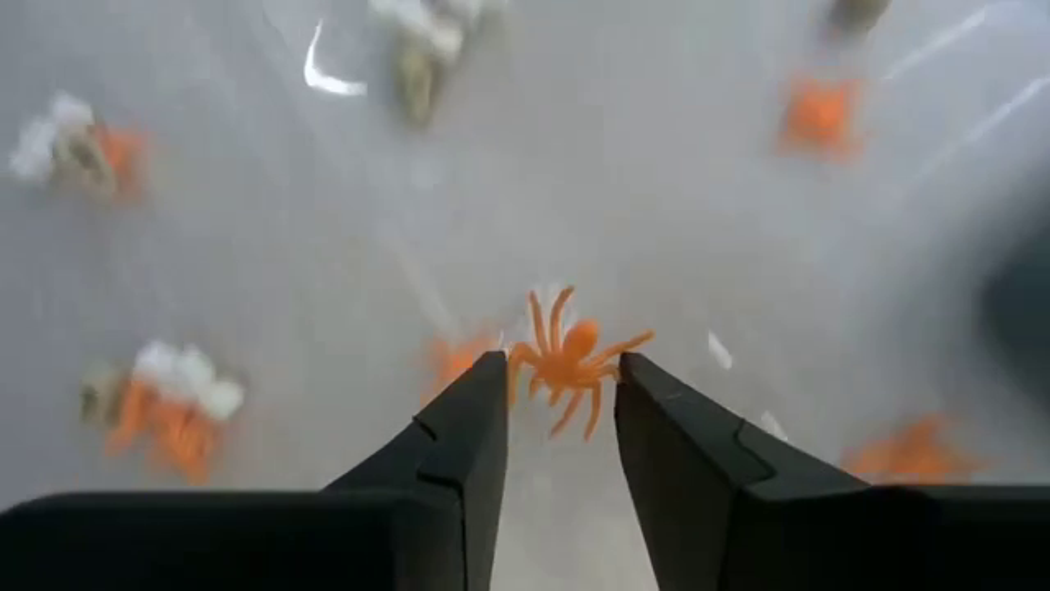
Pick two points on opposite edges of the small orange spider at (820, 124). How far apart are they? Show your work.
Physical size ≈ 2.3 cm
Edge pixels: (820, 82), (820, 150)
Size in pixels = 150 − 82 = 68 px
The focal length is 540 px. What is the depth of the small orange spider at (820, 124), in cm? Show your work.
Depth = focal length × physical size / size in pixels = 540 × 2.3 / 68 = 18.3 cm
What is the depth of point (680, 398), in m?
0.084
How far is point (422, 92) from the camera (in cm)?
18.8
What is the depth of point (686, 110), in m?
0.182
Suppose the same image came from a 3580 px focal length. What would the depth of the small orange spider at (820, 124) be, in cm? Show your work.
Depth = focal length × physical size / size in pixels = 3580 × 2.3 / 68 = 121.1 cm
